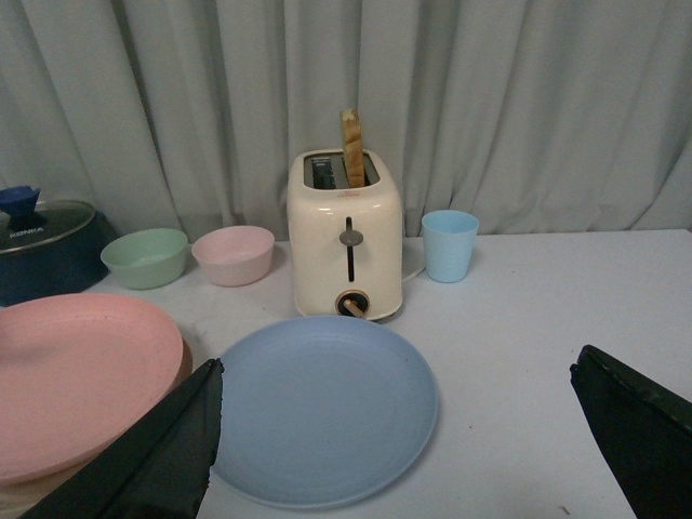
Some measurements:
Input: Please identify which of the blue plate at (x=319, y=406) and the surface at (x=519, y=167) is nearest the camera.
Output: It's the blue plate at (x=319, y=406).
Input: Looking at this photo, would you say the surface at (x=549, y=493) is nearer to the camera than the surface at (x=254, y=72)? Reply YES or NO.
Output: YES
Input: Tell me whether the surface at (x=132, y=141) is closer to the camera than the surface at (x=43, y=38). Reply YES or NO.
Output: NO
Input: Is distance camera to the surface at (x=324, y=333) smaller than 38 cm? Reply YES or NO.
Output: NO
